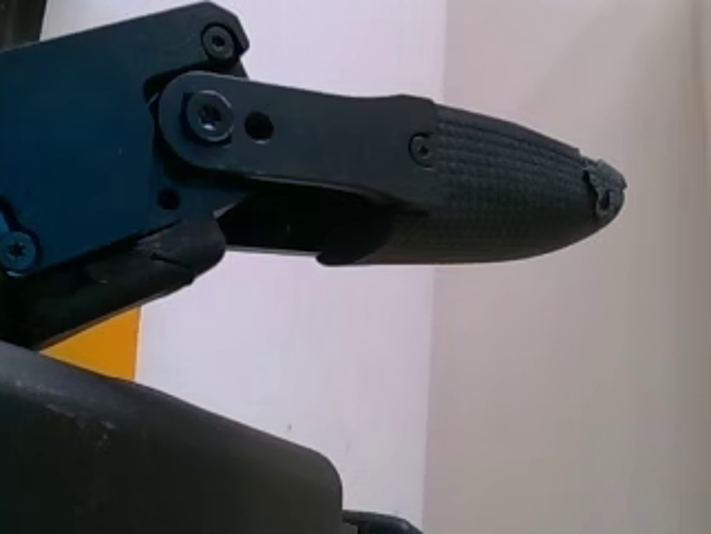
dist point x=575, y=113 to point x=628, y=93 (inches)? Answer: 2.1
If I'm looking through this camera, how far away is point x=482, y=499 (inches)? Answer: 30.0
What's the depth to point x=628, y=93 (inches)? Answer: 33.2
Distance, point x=533, y=93 to point x=608, y=67 (inches)? Answer: 3.0
Estimate the real-world distance between point x=508, y=404 and point x=482, y=499. [inches] Answer: 3.3
What's the depth of point x=608, y=67 in this frame (inches)? Answer: 33.4
